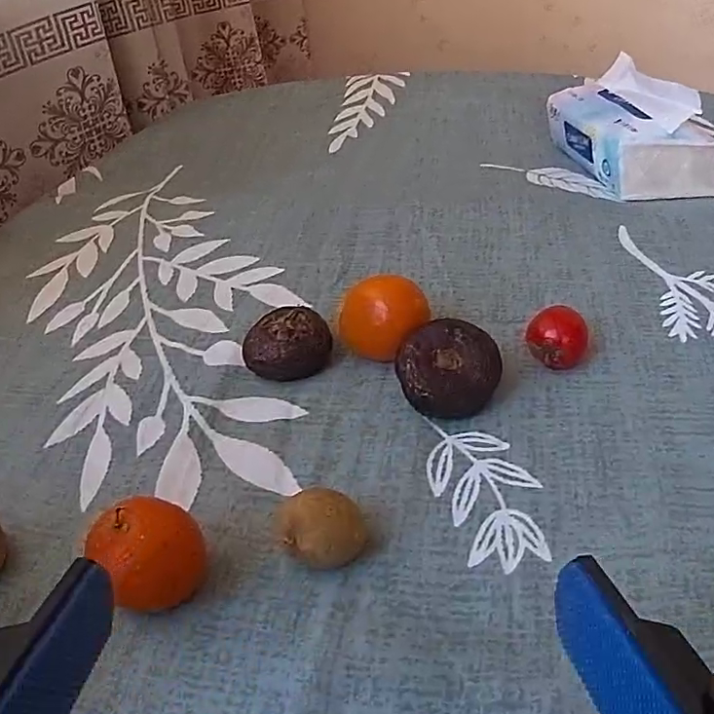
How wide does the hand have to open to take the kiwi at (324, 528)? (in millimetres)
Answer: 27 millimetres
Report the depth value at the red tomato at (556, 338). (in millimetres)
Answer: 234 millimetres
Is it the tissue box at (638, 142) or the kiwi at (324, 528) that's farther from the camera?
Answer: the tissue box
